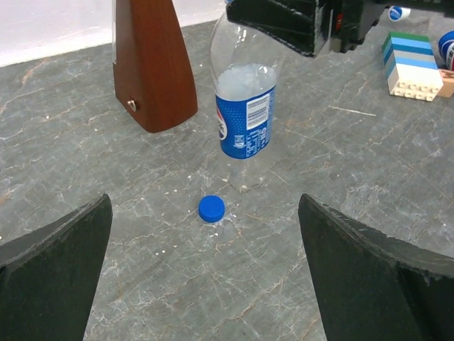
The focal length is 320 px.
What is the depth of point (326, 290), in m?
0.116
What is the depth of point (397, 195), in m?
0.393
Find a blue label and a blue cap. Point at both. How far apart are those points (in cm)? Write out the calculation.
Blue label: at (245, 116), depth ≈ 28.9 cm
Blue cap: at (212, 203), depth ≈ 36.9 cm
Difference in the image plane ≈ 9.3 cm
Depth difference = 36.9 - 28.9 = 8.0 cm
Distance = sqrt(difference in the image plane^2 + depth difference^2) = sqrt(9.3^2 + 8.0^2) = 12.3 cm
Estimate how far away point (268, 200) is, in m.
0.386
